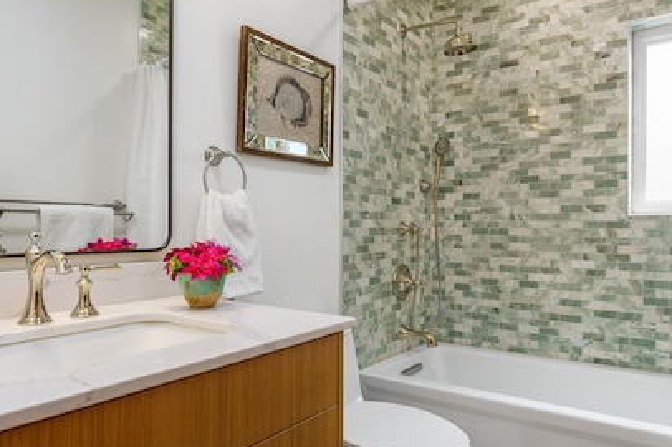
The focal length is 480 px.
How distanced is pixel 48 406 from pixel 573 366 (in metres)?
2.36

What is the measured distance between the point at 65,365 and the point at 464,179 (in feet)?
7.26

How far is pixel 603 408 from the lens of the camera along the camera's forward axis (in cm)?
223

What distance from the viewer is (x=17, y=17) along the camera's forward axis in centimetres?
115

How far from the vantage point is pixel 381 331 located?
242cm

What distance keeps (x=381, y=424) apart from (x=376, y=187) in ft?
3.81

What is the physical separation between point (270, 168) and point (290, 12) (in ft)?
2.05

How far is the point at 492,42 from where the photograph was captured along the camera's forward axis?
2.61 meters

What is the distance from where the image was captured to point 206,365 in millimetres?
803

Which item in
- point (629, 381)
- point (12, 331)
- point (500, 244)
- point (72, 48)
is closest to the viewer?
point (12, 331)

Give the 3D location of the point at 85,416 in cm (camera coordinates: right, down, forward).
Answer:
(-33, 26, 67)

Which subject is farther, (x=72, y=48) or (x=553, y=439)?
(x=553, y=439)

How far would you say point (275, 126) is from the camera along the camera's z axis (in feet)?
5.90

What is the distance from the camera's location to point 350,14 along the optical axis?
7.20 ft

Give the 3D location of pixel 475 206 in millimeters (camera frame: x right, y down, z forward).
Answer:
(800, -99, 2682)

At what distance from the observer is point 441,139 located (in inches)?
110

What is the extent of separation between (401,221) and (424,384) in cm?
89

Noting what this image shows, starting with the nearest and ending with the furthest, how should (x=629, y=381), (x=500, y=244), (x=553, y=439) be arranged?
(x=553, y=439) → (x=629, y=381) → (x=500, y=244)

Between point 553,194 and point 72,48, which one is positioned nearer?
point 72,48

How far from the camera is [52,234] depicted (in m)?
1.20

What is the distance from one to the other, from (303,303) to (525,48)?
5.84 feet

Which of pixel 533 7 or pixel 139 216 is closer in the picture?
pixel 139 216

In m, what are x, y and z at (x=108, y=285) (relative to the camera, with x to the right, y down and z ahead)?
(-0.59, 0.16, 1.30)
